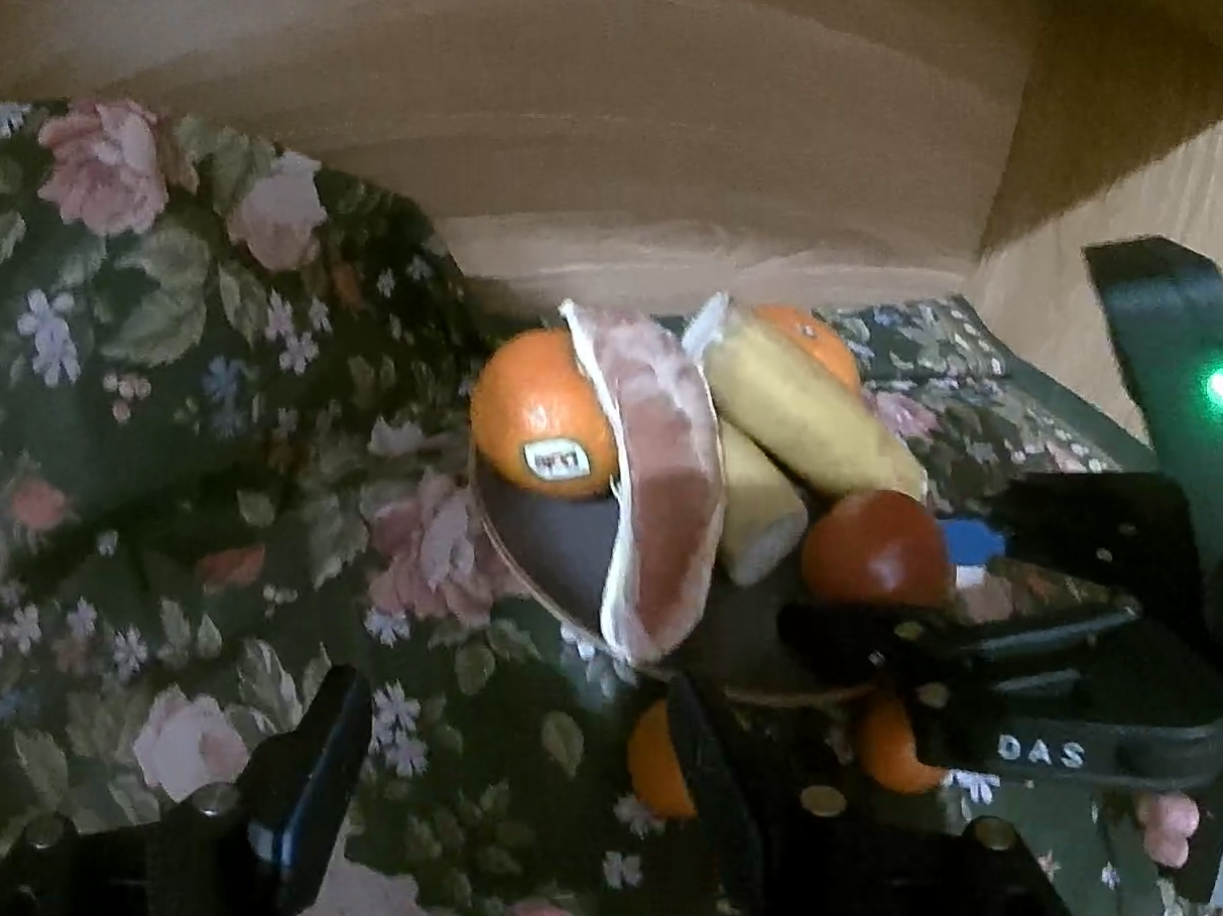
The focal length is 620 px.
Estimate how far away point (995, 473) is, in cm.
26.6
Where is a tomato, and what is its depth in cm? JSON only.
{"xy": [875, 551], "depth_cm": 15.5}
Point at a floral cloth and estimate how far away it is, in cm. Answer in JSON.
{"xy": [69, 375], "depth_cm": 14.2}
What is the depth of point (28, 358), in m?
0.132
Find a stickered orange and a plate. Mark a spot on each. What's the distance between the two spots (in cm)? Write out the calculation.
Stickered orange: pixel (542, 420), depth ≈ 18.6 cm
Plate: pixel (553, 546), depth ≈ 19.7 cm
Gap in the image plane ≈ 3.9 cm
Depth gap = 19.7 − 18.6 = 1.1 cm
Total distance = √(gap in the image plane² + depth gap²) = √(3.9² + 1.1²) = 4.1 cm
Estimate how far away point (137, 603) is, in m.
0.173
